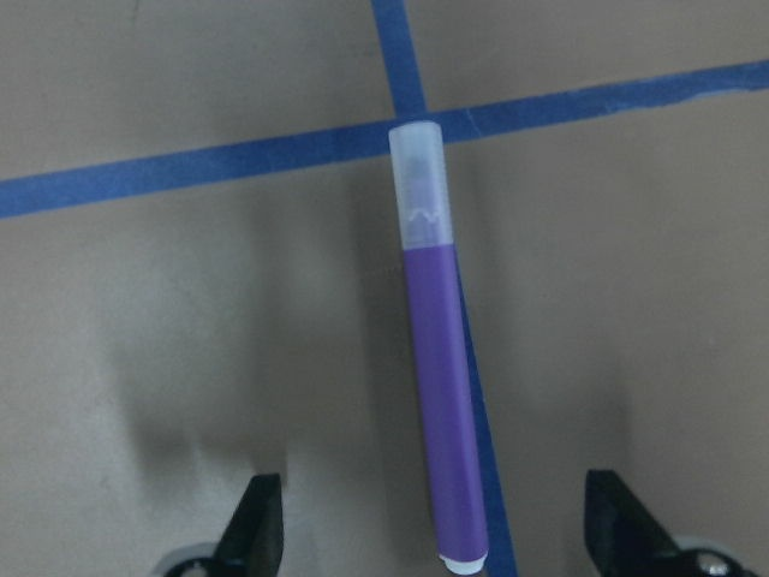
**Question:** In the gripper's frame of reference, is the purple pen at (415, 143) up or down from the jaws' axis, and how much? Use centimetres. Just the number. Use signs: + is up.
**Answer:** 9.9

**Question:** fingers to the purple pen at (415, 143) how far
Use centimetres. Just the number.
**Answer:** 10.0

